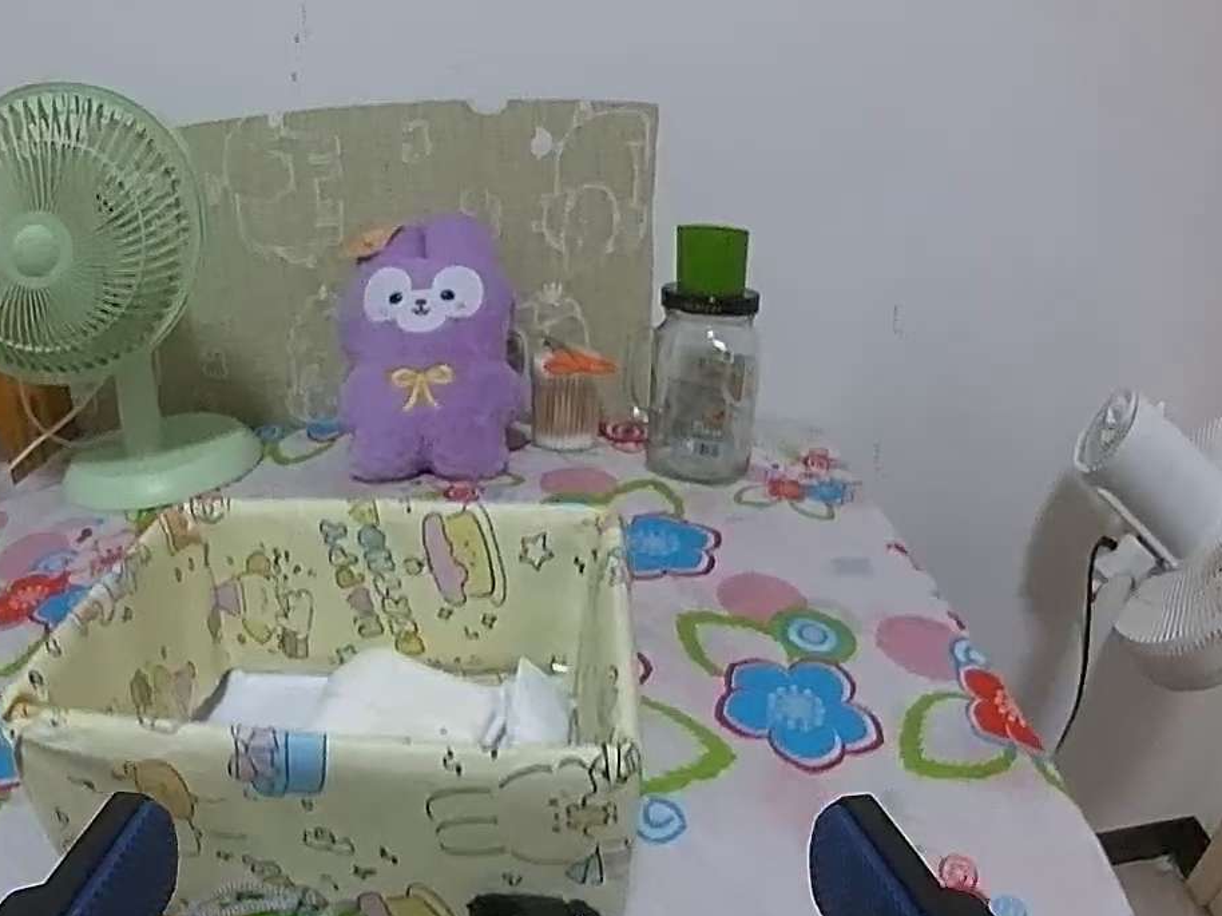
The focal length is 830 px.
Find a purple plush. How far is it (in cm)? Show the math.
Position in the image: (435, 391)
Edge pixels: (344, 348), (506, 345)
Size in the image = √((506 − 344)² + (348 − 345)²) = 162 px
Actual size ≈ 12.5 cm
Depth = focal length × actual size / size in the image = 830 × 12.5 / 162 = 64.0 cm
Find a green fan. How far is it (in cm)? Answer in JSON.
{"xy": [64, 203], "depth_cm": 44.4}
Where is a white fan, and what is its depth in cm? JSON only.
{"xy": [1185, 578], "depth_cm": 54.4}
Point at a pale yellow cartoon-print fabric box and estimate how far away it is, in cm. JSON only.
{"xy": [399, 825], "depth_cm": 22.3}
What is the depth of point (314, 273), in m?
0.685
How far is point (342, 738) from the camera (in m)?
0.214
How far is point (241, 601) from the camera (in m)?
0.368
